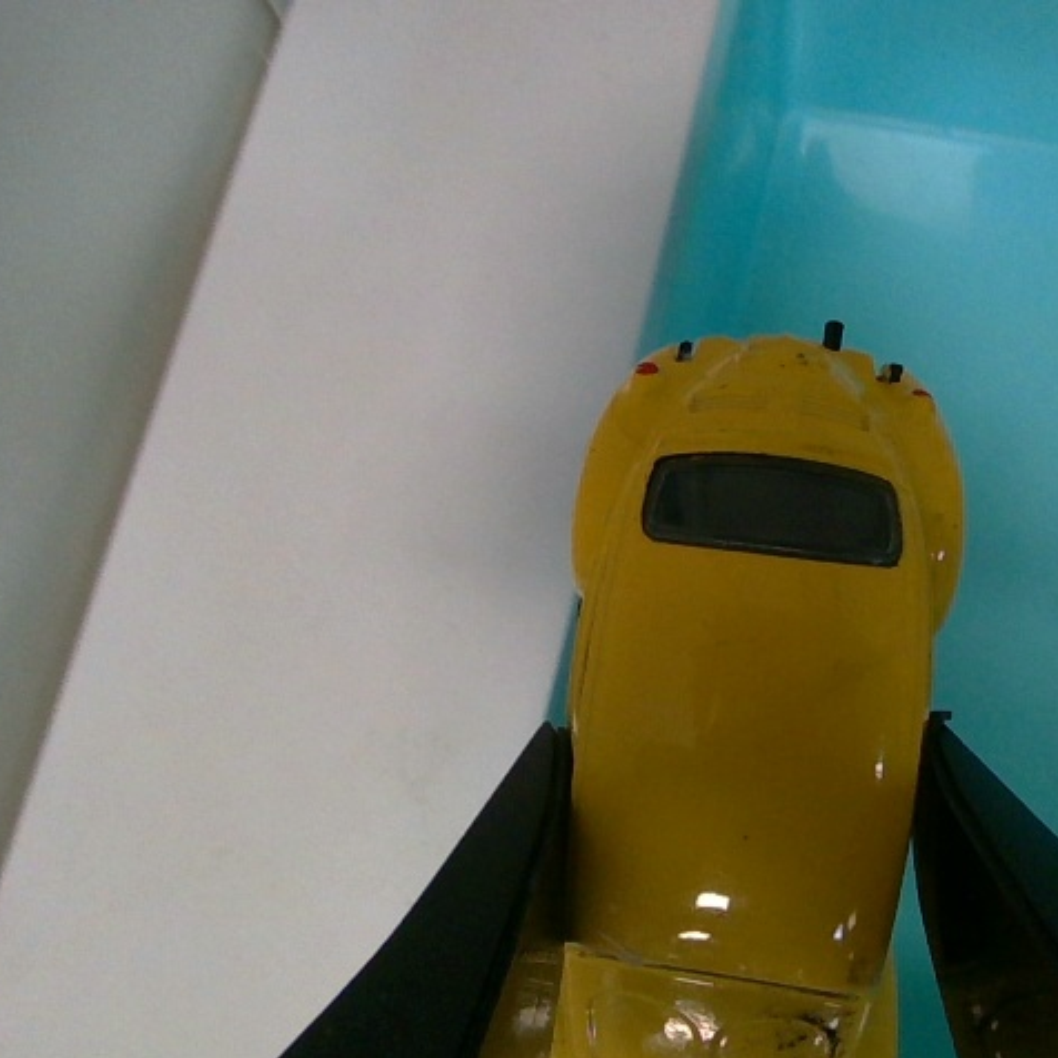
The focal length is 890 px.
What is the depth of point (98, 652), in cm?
26.5
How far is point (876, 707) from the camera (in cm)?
8.3
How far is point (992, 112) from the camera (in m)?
0.270
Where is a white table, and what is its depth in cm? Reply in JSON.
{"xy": [332, 556], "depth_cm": 26.7}
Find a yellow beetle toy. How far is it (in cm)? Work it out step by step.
Pixel: (752, 665)
Edge pixels: (570, 690), (928, 704)
Size in the image = sqrt((928 - 570)^2 + (704 - 690)^2) = 358 px
Actual size: about 3.4 cm
Distance from the camera = focal length * actual size / size in the image = 890 * 3.4 / 358 = 8.5 cm
